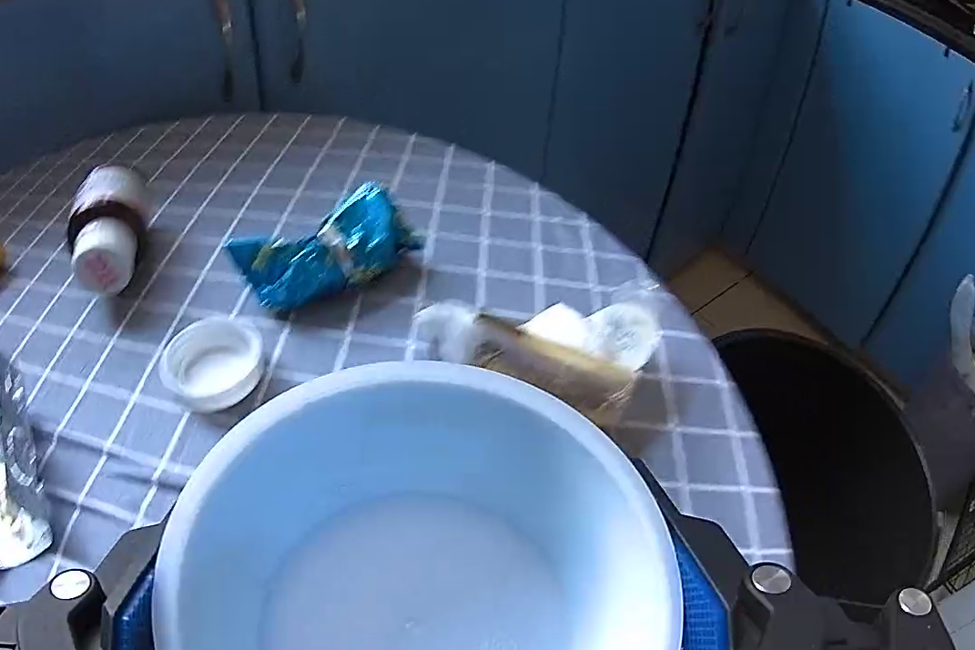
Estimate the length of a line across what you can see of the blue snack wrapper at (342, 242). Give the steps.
True size ~ 7.5 cm
Opposite edges: (249, 282), (402, 217)
Size in the image = sqrt((402 - 249)**2 + (282 - 217)**2) = 166 px
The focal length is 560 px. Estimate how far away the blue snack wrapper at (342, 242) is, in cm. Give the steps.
Distance = focal length * true size / size in the image = 560 * 7.5 / 166 = 25.3 cm
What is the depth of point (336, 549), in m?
0.108
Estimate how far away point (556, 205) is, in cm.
30.8
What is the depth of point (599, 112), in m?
0.728
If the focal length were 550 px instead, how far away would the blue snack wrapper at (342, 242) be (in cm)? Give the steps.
Distance = focal length * true size / size in the image = 550 * 7.5 / 166 = 24.8 cm
